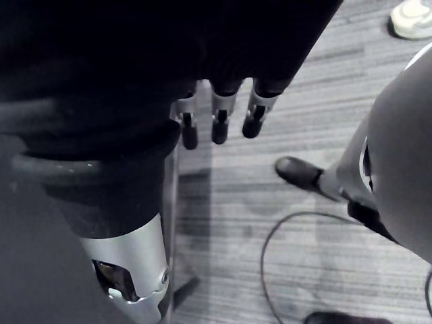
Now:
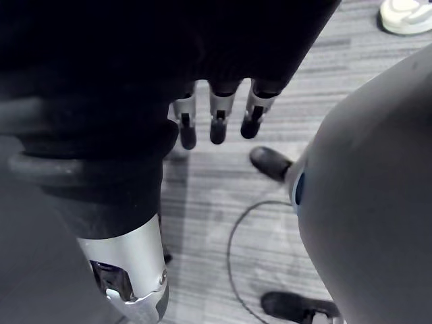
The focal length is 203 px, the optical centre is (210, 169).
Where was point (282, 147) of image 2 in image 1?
[309, 156]
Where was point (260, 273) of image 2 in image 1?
[300, 292]
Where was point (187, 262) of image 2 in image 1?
[217, 284]
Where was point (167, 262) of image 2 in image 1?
[195, 287]
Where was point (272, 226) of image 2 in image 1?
[307, 239]
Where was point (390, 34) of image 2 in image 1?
[403, 39]
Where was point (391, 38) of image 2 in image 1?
[404, 43]
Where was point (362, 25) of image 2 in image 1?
[374, 34]
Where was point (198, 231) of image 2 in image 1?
[226, 250]
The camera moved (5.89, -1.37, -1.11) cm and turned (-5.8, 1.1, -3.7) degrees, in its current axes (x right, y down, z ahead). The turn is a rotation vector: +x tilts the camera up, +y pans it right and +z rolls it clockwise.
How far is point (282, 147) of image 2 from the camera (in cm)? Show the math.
Match in image 1: (309, 156)
Lens distortion: small
With the camera's turn undone = (309, 156) rotated by (5.8, -1.1, 3.7) degrees = (306, 142)
Shift in x = 306 - 282 = 24 px
Pixels from centre = 306 - 210 = 96 px
Depth = (focal length · move right - pixels from centre · move ahead) / shift = (203 · 5.89 - 96 · (-1.11)) / 24 = (1195.67 - (-106.56)) / 24 = 1302.23 / 24 = 54.3 cm
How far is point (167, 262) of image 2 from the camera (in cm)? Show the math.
Match in image 1: (195, 287)
Lens distortion: small
With the camera's turn undone = (195, 287) rotated by (5.8, -1.1, 3.7) degrees = (185, 260)
Shift in x = 185 - 167 = 18 px
Pixels from centre = 185 - 210 = -25 px
Depth = (focal length · move right - pixels from centre · move ahead) / shift = (203 · 5.89 - (-25) · (-1.11)) / 18 = (1195.67 - 27.75) / 18 = 1167.92 / 18 = 64.9 cm
